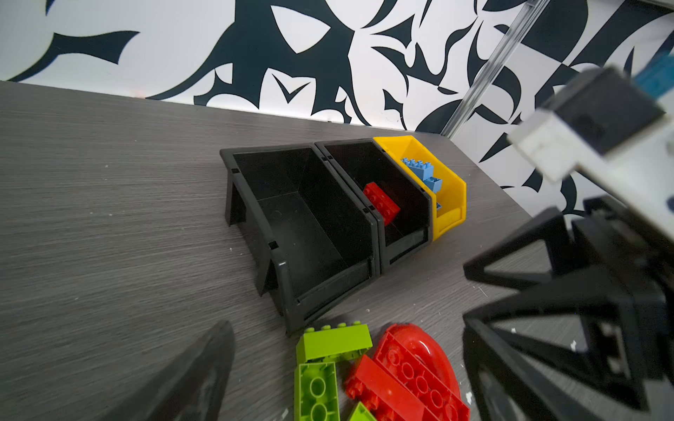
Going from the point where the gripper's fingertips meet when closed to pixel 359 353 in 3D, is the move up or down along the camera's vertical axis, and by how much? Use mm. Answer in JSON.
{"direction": "down", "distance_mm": 84}

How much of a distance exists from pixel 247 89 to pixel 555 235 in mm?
529

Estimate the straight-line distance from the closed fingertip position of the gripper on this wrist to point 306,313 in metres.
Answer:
0.133

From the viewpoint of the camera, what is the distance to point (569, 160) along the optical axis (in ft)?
0.386

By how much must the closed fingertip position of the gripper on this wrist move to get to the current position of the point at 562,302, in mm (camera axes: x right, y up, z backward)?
(111, 2, -26)

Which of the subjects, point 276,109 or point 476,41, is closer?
point 276,109

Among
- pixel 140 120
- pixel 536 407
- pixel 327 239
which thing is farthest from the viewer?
pixel 140 120

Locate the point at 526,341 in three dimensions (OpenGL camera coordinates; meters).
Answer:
(0.110, -0.080, -0.143)

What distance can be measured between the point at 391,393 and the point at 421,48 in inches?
26.59

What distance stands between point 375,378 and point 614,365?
15.2 centimetres

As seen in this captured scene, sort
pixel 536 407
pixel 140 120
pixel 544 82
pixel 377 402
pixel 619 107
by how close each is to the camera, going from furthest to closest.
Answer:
pixel 544 82
pixel 140 120
pixel 377 402
pixel 619 107
pixel 536 407

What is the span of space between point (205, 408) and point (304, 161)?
27.4 cm

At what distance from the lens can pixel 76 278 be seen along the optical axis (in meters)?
0.199

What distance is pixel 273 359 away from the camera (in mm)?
211

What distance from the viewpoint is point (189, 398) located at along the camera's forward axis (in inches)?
2.89

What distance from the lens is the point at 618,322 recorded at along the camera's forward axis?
10.9 centimetres

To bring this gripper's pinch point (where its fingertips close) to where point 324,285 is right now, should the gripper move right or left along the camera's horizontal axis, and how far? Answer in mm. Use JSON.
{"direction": "left", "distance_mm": 20}

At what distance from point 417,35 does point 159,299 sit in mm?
681

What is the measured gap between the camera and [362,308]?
27.6cm

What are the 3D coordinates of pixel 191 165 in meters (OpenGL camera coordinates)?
(-0.215, 0.047, -0.327)

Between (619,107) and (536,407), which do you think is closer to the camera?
(536,407)

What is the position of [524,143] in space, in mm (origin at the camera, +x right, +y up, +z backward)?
(94, 28, -124)

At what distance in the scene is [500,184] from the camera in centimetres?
75.0

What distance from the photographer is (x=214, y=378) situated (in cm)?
8.3

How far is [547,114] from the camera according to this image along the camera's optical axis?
117 mm

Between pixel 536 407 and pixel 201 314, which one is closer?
pixel 536 407

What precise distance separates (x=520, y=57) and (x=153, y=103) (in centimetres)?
91.0
